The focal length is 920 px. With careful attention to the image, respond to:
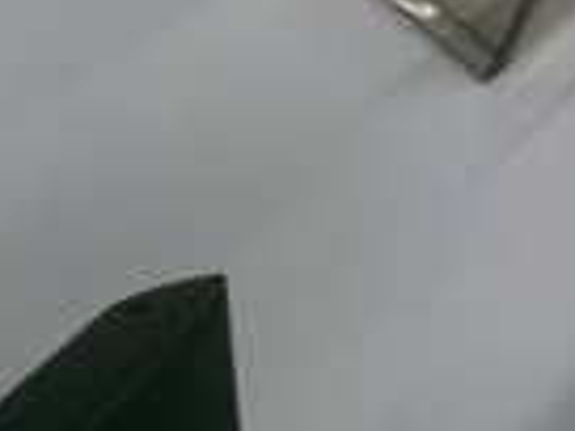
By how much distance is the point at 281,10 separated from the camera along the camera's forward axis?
183mm

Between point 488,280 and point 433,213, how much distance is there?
0.02m

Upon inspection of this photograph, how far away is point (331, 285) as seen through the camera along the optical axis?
15.3 cm

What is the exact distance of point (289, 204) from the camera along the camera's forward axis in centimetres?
16.1

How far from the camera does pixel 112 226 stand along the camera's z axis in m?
0.16

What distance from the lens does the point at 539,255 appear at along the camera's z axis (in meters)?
0.16

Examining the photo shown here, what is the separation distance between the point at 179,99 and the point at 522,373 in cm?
7.6

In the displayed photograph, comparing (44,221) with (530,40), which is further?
(530,40)

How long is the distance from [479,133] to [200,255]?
5.7cm

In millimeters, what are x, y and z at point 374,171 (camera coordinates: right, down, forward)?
(16, -8, 166)

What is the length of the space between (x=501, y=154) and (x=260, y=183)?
4.5cm

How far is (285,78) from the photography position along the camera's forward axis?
0.573 ft

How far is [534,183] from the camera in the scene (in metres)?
0.17

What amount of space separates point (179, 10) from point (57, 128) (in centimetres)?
3.4

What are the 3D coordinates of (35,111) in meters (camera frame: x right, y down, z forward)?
(-0.039, -0.017, 0.166)

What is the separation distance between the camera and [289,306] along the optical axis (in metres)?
0.15

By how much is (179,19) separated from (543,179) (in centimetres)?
7.3

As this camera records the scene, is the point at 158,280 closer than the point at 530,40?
Yes

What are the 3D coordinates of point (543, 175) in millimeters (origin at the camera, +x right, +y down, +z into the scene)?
(48, -8, 169)

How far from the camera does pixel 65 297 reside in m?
0.15
